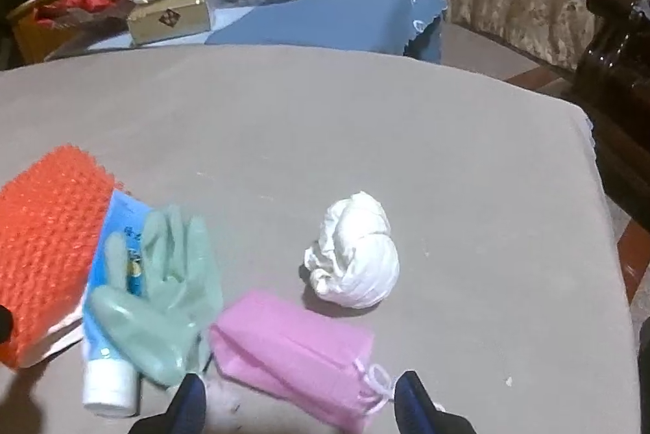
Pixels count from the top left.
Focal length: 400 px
[INFO] estimated width of the white tissue at x=351, y=263 (cm): 5
[INFO] the white tissue at x=351, y=263 distance from lens (cm): 18
[INFO] measured depth of the green glove (cm): 17
